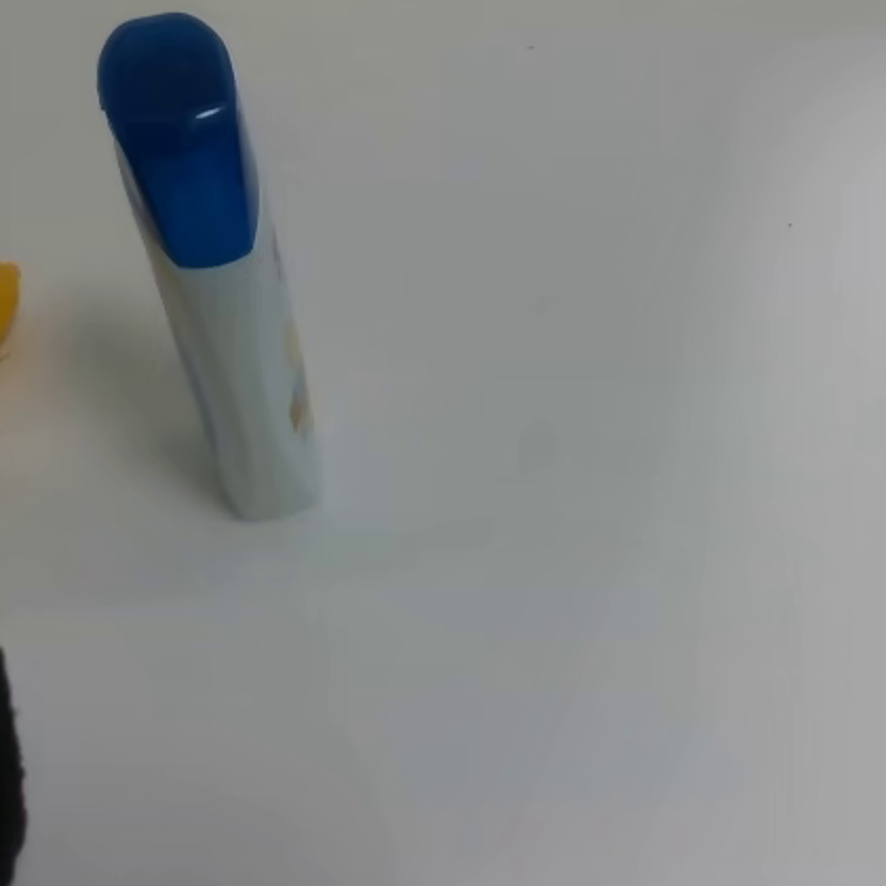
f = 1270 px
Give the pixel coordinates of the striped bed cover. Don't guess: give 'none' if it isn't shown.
none

